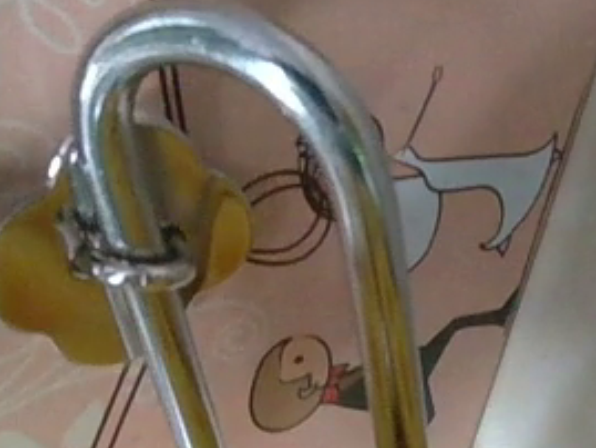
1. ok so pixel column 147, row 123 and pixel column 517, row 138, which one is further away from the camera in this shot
pixel column 517, row 138
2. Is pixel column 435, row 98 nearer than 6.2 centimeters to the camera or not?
nope
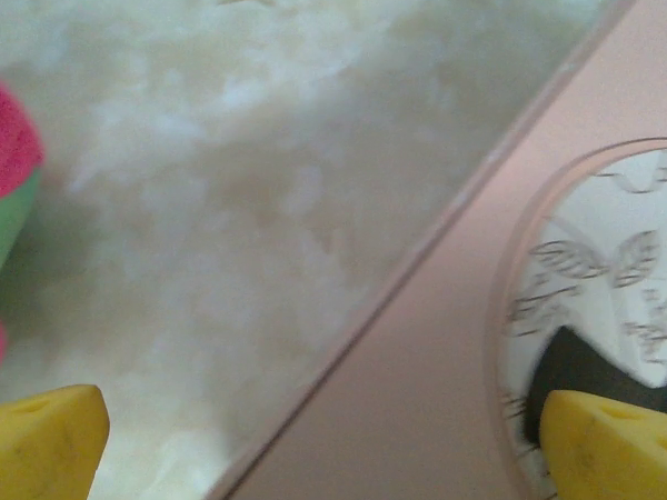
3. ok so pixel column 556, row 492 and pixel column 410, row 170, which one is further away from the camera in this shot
pixel column 410, row 170
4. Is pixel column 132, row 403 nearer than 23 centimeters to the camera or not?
yep
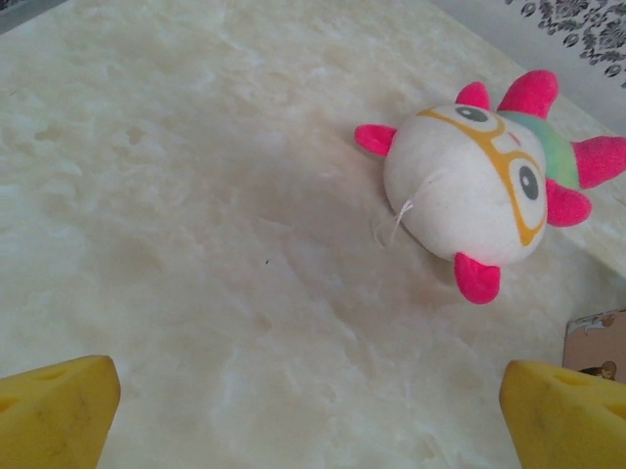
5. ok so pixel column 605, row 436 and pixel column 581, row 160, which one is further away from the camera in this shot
pixel column 581, row 160
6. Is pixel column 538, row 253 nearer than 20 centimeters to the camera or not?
nope
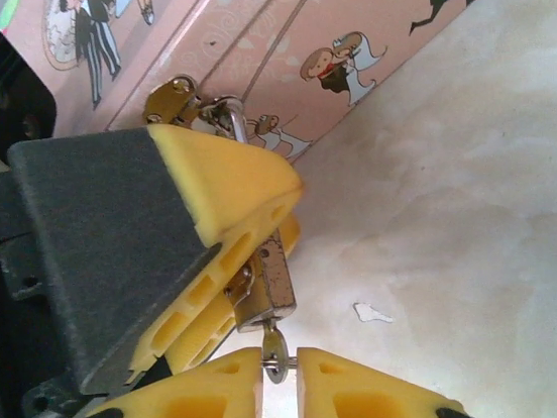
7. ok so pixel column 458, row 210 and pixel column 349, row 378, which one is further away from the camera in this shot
pixel column 458, row 210
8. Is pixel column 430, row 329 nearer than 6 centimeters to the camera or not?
nope
